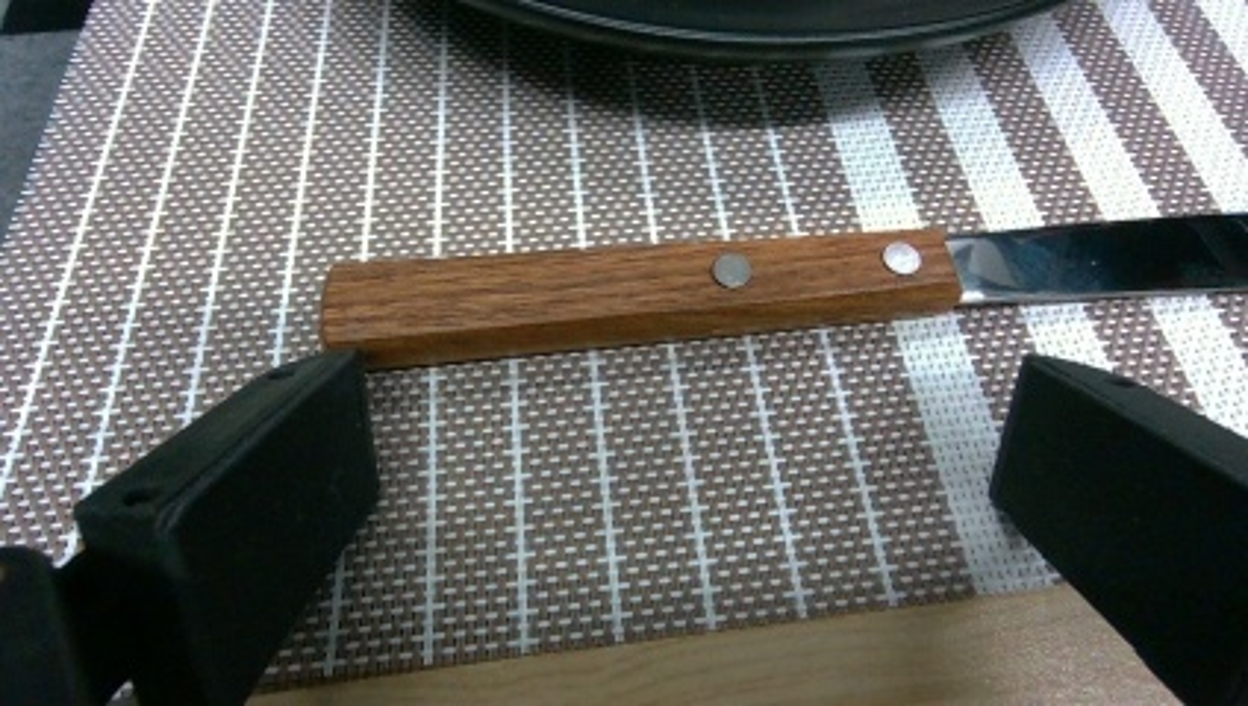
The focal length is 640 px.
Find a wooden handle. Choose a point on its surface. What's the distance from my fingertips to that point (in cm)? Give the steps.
Where the fingertips would meet: pixel (678, 395), depth ≈ 11.4 cm
Wooden handle: pixel (428, 313), depth ≈ 9.5 cm
Forward = object depth - fingertip depth = 9.5 - 11.4 = -1.9 cm
Right of the fingertips ≈ -3.9 cm
Down from the fingertips ≈ -1.3 cm
Straight-line distance = √(forward² + right² + down²) = √((-1.9)² + (-3.9)² + (-1.3)²) = 4.5 cm
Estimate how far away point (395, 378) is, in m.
0.103
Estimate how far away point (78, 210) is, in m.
0.117
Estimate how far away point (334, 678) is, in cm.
8.5
